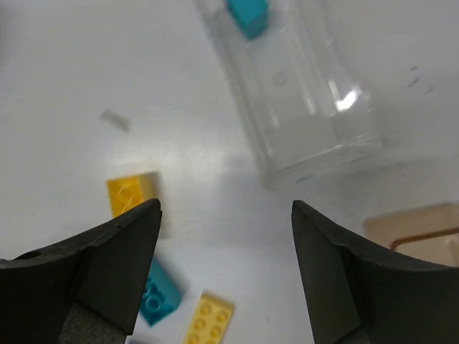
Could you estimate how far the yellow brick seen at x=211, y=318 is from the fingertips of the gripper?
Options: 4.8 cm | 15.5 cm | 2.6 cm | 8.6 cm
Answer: 15.5 cm
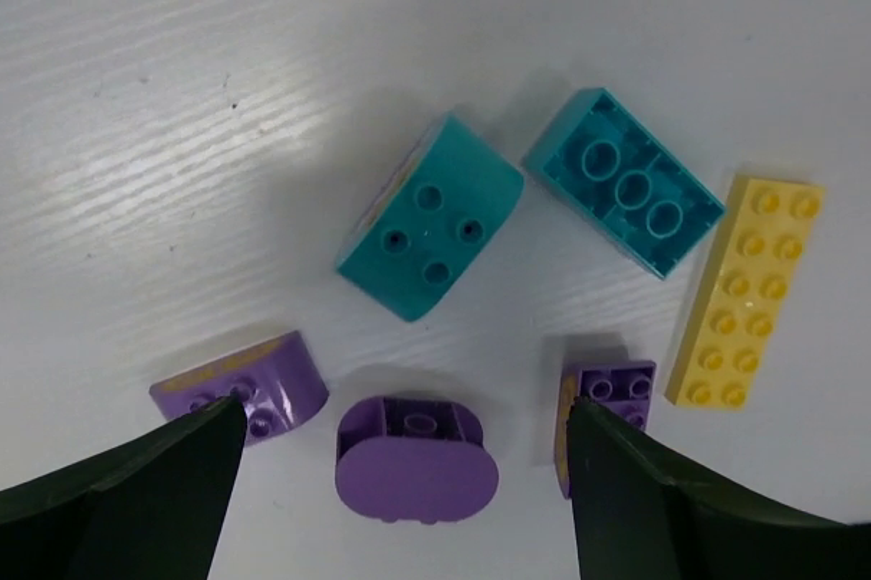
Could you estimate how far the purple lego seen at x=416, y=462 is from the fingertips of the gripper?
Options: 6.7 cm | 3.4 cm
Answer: 6.7 cm
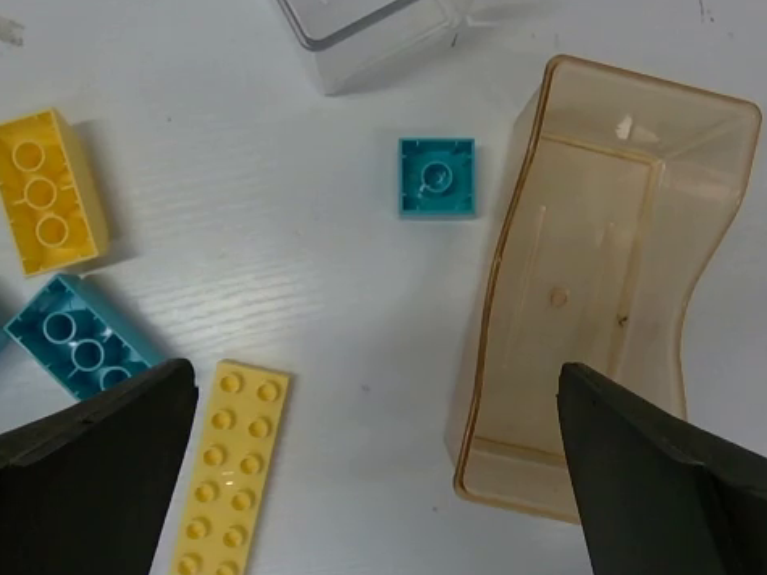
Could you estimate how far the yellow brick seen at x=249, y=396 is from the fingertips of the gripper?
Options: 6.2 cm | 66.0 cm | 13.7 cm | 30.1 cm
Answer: 13.7 cm
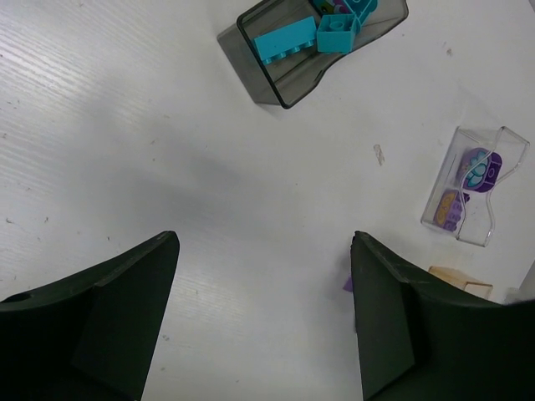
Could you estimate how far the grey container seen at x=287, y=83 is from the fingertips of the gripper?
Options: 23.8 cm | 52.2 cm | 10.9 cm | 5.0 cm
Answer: 23.8 cm
